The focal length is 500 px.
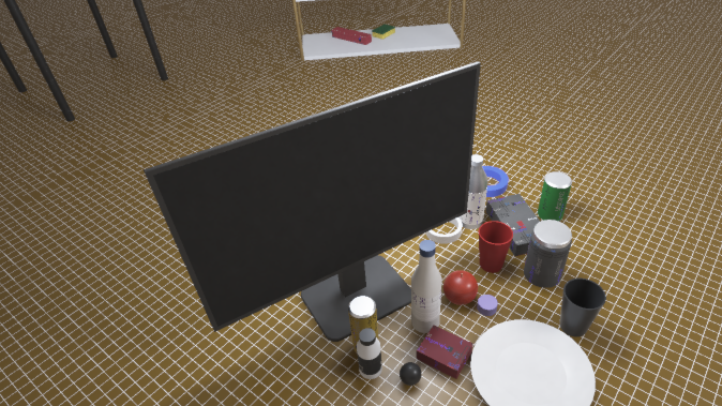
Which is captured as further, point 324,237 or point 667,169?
point 667,169

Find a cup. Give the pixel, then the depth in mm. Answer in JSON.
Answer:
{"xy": [582, 297], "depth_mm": 1005}

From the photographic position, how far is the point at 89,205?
4.772ft

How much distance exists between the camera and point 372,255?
3.505 feet

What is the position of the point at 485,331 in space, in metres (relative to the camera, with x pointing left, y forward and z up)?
(-0.263, 1.028, -0.271)

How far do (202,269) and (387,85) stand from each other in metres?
1.245

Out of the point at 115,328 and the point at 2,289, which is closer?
the point at 115,328

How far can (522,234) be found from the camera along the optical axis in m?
1.186

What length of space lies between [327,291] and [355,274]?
0.289ft

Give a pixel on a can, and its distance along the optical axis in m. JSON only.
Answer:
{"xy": [362, 317], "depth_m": 0.921}

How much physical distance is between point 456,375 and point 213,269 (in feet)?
1.614

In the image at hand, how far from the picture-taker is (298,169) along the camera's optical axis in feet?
2.773

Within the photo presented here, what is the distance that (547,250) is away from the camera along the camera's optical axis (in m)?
1.027

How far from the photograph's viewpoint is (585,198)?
132.8 centimetres

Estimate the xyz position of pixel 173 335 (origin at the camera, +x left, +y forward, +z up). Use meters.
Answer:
(0.399, 1.085, -0.283)

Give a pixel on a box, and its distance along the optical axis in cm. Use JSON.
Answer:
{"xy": [514, 217], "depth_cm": 123.2}

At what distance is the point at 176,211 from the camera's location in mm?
774

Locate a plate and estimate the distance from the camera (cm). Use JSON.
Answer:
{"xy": [532, 374], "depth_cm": 94.0}

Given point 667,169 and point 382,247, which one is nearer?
point 382,247

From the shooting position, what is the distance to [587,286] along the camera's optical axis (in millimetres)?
986

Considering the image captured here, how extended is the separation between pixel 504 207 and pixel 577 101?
719mm
